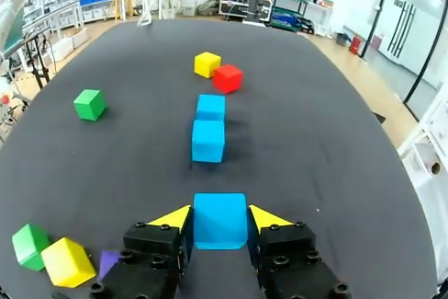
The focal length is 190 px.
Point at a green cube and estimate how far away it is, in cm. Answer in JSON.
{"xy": [89, 103], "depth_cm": 19.4}
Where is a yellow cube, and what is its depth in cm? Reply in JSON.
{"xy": [207, 62], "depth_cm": 28.5}
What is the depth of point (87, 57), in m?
0.33
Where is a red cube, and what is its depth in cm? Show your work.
Pixel: (228, 77)
Edge pixels: (213, 79), (241, 79)
Span in the image = 241 - 213 = 28 px
Actual span ≈ 4.2 cm
Depth = focal length × actual span / span in the image = 190 × 4.2 / 28 = 28.5 cm
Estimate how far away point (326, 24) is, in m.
3.67
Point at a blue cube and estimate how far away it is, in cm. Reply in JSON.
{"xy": [219, 213], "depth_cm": 10.1}
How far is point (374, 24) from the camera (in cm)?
269.1
